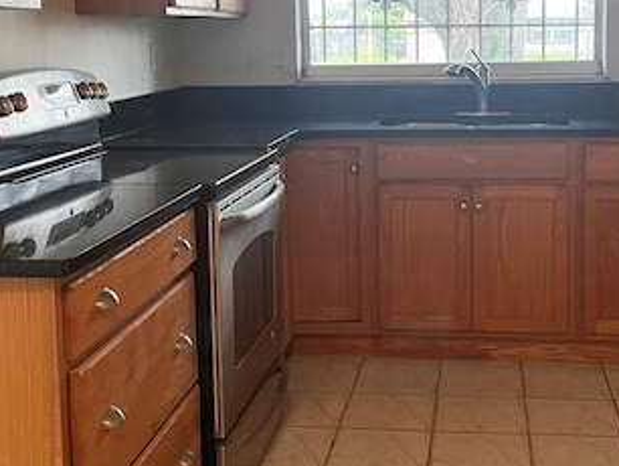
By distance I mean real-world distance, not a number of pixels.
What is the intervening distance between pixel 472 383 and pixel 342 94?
1.30 meters

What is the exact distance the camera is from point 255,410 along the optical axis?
2.60 m

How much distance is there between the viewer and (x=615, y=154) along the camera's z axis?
10.3 ft

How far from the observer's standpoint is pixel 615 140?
3.13 meters

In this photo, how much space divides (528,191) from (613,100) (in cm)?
69

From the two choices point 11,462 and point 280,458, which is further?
point 280,458

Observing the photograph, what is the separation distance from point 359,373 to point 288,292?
0.38 m

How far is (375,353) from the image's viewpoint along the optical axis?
11.4ft

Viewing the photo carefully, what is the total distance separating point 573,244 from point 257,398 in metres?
1.30

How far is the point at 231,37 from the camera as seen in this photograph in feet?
12.5

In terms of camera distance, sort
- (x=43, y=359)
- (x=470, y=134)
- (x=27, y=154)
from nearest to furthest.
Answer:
(x=43, y=359) < (x=27, y=154) < (x=470, y=134)

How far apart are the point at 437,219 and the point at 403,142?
0.30 metres

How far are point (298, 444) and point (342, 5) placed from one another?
188 cm

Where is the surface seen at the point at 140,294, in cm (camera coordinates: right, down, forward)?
(-33, 12, 187)

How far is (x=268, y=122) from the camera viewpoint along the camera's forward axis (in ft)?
11.9

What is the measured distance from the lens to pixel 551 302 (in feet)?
10.8

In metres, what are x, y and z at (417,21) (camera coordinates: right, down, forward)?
(0.45, -0.88, 3.78)

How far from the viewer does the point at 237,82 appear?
383cm

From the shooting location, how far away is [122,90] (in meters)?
3.29

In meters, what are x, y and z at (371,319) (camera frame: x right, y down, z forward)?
(0.23, 0.31, 3.44)

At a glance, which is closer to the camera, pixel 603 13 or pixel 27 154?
pixel 27 154

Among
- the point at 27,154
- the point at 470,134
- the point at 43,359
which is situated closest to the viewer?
the point at 43,359

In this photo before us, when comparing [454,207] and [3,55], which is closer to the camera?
[3,55]
